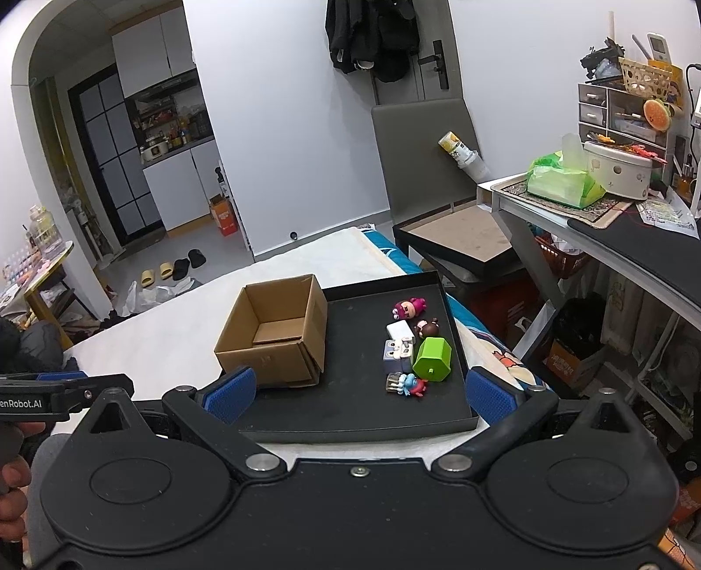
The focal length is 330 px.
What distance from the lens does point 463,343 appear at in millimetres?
530

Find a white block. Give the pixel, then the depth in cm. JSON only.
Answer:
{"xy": [400, 330], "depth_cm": 56.3}

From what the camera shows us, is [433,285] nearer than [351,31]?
Yes

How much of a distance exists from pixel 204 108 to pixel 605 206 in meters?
3.24

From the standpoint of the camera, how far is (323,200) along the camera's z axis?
1872mm

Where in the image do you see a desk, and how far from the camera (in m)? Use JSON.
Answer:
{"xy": [614, 228], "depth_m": 0.328}

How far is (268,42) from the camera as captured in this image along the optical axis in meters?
1.29

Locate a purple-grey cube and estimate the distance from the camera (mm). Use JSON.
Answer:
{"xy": [397, 351], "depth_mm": 500}

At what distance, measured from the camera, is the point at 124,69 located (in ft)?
6.02

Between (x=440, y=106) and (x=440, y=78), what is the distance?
22.5 cm

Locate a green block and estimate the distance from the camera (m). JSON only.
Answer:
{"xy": [433, 361], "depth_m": 0.461}

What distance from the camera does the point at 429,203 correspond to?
3.458 feet

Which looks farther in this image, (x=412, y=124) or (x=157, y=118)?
(x=157, y=118)

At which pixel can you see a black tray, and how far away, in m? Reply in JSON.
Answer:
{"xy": [364, 408], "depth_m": 0.471}

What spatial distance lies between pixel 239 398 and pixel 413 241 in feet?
2.66

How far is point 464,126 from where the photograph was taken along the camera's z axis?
3.372ft

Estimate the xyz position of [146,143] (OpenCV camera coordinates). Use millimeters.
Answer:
(-1963, -1345, 2310)

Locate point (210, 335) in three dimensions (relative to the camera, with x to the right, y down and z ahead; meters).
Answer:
(-0.342, 0.105, 0.693)

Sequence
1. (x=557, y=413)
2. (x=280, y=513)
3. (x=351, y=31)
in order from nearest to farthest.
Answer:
(x=280, y=513) → (x=557, y=413) → (x=351, y=31)

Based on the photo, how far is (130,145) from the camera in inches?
98.34

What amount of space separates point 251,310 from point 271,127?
1297mm

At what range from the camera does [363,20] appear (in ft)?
3.48

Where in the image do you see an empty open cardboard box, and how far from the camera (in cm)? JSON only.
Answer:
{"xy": [276, 331], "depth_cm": 64.8}
